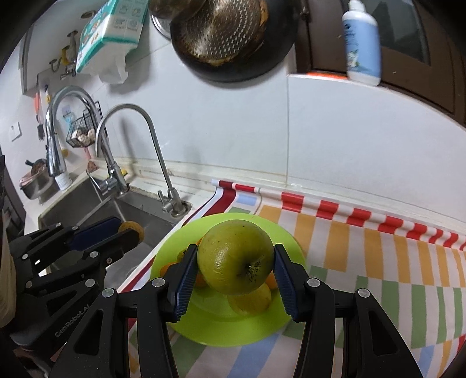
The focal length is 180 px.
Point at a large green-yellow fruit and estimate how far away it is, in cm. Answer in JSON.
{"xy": [235, 252], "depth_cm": 9.5}
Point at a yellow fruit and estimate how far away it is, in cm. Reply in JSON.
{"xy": [253, 303], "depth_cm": 16.9}
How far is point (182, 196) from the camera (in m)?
0.428
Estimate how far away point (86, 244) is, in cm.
11.6
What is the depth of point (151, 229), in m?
0.369
